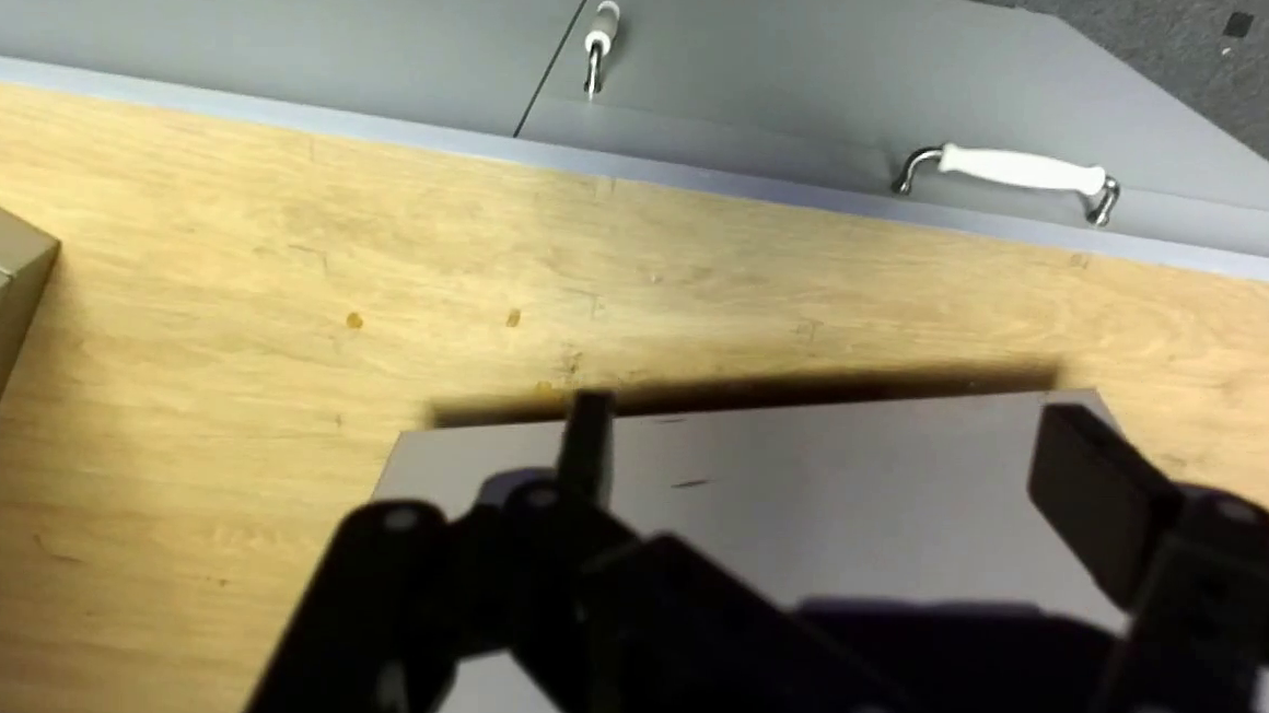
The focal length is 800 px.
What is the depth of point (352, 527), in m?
0.107
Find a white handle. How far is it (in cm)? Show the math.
Position in the image: (1015, 168)
Edge pixels: (941, 157), (1104, 182)
Size in pixels = sqrt((1104 - 941)^2 + (182 - 157)^2) = 165 px
Physical size ≈ 11.0 cm
Distance = focal length * physical size / size in pixels = 800 * 11.0 / 165 = 53.3 cm
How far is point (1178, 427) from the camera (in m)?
0.504
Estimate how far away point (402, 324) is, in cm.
49.2
